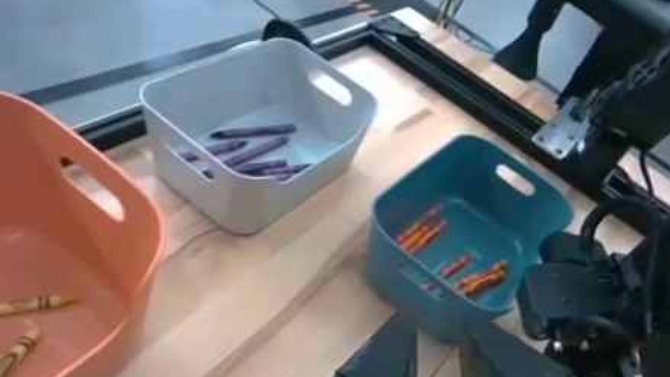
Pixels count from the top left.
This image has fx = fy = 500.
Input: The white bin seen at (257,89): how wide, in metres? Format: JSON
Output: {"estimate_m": 0.220}
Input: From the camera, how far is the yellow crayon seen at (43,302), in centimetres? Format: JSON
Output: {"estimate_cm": 34.3}
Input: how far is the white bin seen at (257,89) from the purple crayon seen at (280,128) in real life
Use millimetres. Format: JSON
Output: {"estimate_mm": 48}
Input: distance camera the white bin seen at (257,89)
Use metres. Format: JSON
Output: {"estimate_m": 0.533}
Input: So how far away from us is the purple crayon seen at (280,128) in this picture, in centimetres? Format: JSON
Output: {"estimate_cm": 53.9}
